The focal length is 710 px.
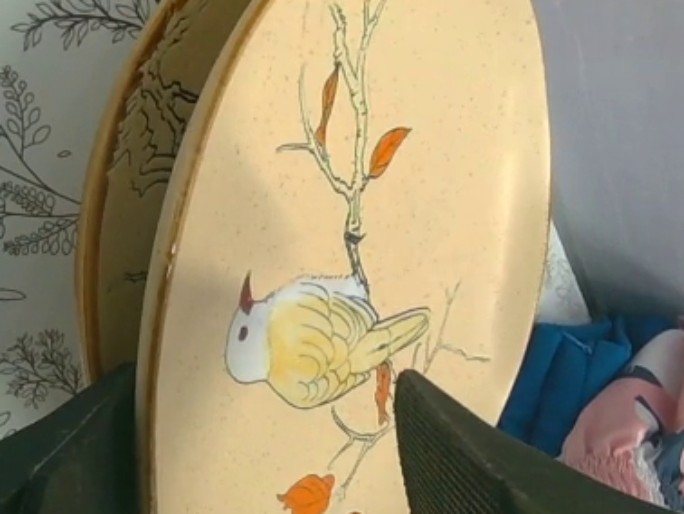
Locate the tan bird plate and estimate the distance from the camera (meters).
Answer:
[342,219], 0.181 meters

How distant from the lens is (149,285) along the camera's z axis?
0.121 m

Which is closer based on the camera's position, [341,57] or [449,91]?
[341,57]

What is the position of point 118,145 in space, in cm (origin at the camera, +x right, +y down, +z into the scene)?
(-4.1, -2.1, 12.9)

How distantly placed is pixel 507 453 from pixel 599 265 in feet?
1.237

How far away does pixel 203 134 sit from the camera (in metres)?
0.125

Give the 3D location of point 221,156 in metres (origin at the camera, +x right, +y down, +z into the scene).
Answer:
(-0.023, -0.019, 0.132)

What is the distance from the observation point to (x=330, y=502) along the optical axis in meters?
0.197

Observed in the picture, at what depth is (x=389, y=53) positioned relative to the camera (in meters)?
0.174

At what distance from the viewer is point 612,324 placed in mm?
442

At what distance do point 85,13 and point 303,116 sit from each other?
0.166 ft

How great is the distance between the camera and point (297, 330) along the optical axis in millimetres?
174

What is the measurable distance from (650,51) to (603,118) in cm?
4.8

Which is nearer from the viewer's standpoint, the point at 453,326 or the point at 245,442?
the point at 245,442

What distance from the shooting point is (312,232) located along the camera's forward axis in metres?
0.171

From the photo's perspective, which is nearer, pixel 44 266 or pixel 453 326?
pixel 44 266

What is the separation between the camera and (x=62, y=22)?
0.143 meters

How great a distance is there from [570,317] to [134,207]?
1.090 feet
